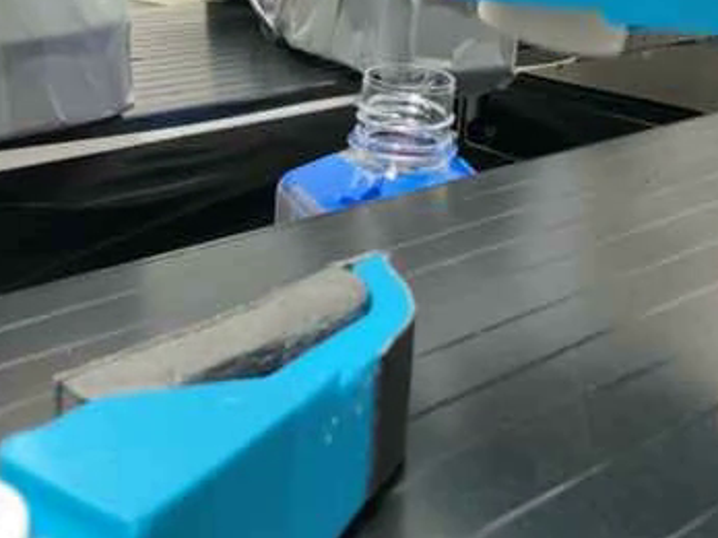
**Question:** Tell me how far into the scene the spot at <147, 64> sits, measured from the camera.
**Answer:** Roughly 0.44 meters from the viewpoint.

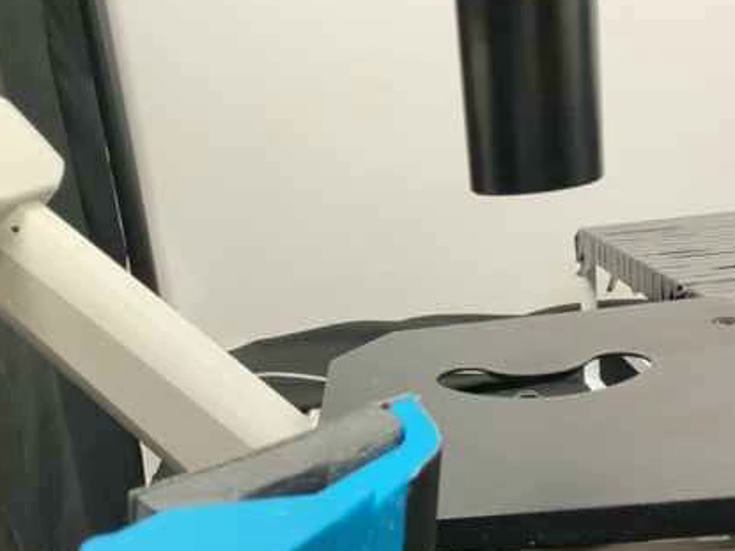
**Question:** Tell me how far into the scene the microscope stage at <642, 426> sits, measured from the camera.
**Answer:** Roughly 0.27 meters from the viewpoint.

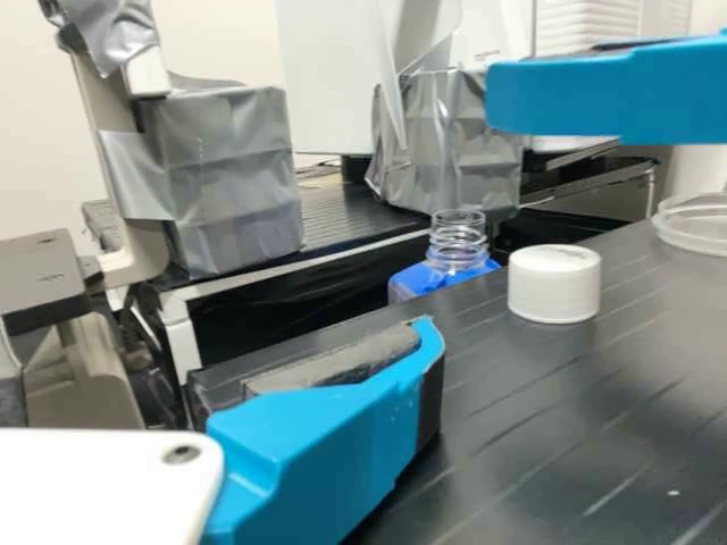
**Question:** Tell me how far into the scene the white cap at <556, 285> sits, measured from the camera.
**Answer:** Roughly 0.22 meters from the viewpoint.

